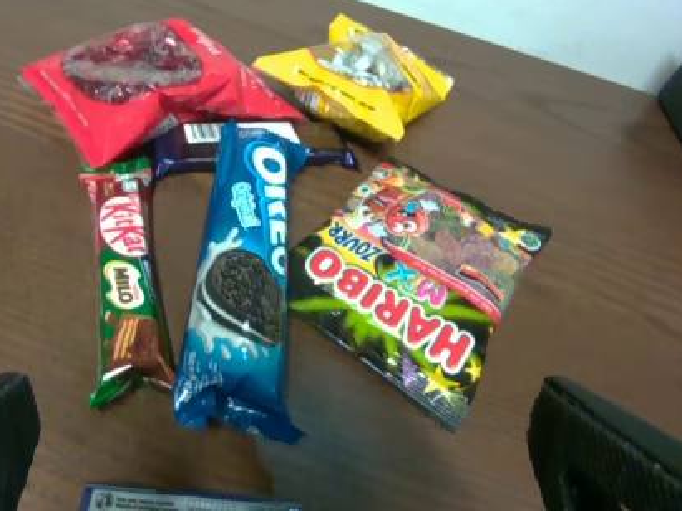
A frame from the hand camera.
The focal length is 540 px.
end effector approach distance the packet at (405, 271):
18.1 cm
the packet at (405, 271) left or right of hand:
Right
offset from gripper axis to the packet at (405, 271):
Right 6.9 cm; down 8.6 cm
